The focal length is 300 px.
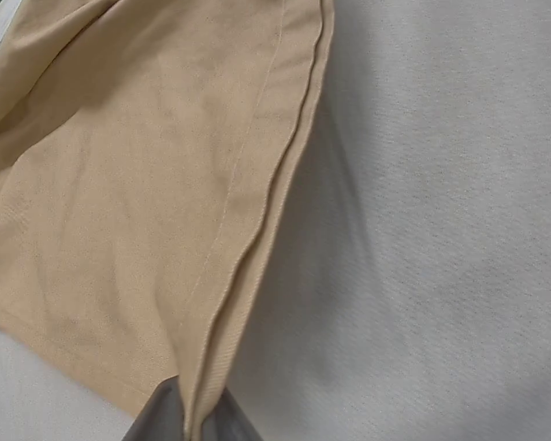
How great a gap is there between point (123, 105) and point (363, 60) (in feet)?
0.455

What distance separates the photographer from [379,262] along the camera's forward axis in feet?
0.351

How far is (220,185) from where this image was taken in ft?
0.426

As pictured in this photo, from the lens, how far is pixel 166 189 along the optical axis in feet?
0.469

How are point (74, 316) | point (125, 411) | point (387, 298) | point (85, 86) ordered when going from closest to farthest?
point (387, 298) < point (125, 411) < point (74, 316) < point (85, 86)

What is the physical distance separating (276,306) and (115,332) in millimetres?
89

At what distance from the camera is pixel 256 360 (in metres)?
0.113

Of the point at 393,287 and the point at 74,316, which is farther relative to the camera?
the point at 74,316

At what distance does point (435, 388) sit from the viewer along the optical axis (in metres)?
0.091

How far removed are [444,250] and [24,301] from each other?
254mm

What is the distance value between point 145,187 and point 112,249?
0.130 ft

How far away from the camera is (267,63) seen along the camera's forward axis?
129 mm

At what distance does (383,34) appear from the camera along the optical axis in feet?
0.402

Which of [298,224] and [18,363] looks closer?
[298,224]

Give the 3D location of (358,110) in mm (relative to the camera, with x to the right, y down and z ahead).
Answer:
(35, -44, 121)

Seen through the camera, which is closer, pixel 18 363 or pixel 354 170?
pixel 354 170

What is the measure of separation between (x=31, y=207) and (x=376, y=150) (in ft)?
0.762

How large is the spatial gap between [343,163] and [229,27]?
9.4 cm

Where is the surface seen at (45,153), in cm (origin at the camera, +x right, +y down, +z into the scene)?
(-17.5, -5.4, 18.5)

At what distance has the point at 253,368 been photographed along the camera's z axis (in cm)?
11.2

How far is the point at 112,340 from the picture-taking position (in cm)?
13.6

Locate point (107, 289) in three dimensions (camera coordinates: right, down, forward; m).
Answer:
(-0.090, 0.038, 0.143)

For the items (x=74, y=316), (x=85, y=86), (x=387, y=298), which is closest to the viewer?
(x=387, y=298)
